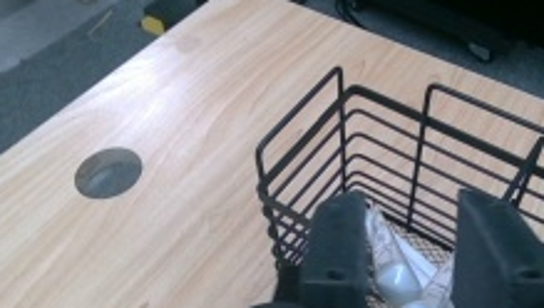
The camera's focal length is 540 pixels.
Q: Estimate the camera's range to pixel 170,21. (in metres)
A: 1.581 m
Q: What's the distance between pixel 147,105 and pixel 140,28 (metres)?
A: 1.192 m
Q: Pixel 26,162 and pixel 190,254: which one is nearer to the camera?
A: pixel 190,254
